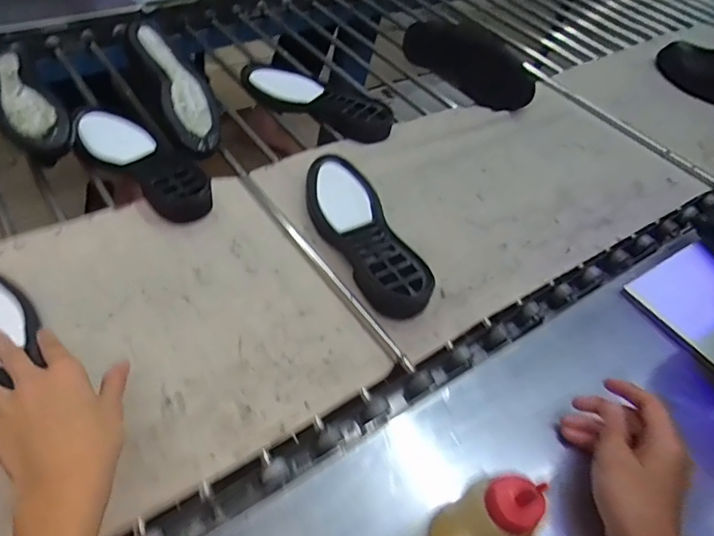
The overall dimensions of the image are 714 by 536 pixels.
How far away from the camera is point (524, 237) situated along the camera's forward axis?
2.280ft

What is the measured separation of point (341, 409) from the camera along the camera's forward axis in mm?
513

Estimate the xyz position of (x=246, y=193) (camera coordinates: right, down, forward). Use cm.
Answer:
(-14.9, -9.8, 67.0)

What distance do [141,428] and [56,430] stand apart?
137 mm

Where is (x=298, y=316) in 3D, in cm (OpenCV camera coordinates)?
(-6.5, 5.3, 55.6)

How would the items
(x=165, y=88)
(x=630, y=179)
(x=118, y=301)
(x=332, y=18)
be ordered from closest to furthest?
1. (x=118, y=301)
2. (x=165, y=88)
3. (x=630, y=179)
4. (x=332, y=18)

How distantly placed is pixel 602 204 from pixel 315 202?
410mm

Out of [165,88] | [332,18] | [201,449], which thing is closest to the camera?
[201,449]

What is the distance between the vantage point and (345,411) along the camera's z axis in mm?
513

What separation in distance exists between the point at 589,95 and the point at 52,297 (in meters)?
0.938

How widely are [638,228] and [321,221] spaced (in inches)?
17.45

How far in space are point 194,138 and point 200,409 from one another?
37.8 cm

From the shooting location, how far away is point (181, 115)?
2.215ft

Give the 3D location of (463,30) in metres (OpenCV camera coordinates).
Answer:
(0.173, -0.394, 0.870)

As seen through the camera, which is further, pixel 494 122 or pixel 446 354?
pixel 494 122

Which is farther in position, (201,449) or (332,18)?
(332,18)

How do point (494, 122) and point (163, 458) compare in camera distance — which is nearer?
point (163, 458)

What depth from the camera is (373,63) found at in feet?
3.045

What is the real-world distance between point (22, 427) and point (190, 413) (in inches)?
6.39

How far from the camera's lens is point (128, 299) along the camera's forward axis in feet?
1.739

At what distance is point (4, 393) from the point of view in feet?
1.125

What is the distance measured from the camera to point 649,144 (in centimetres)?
88.2

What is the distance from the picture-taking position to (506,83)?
2.779 feet
